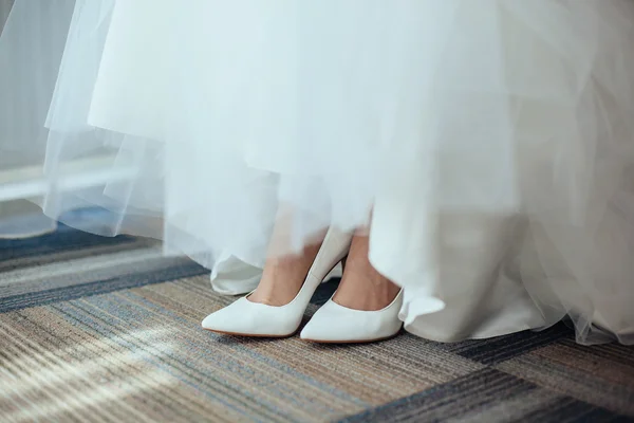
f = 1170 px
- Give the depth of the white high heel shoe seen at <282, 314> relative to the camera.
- ~146 centimeters
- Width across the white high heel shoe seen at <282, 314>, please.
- ~7 centimeters
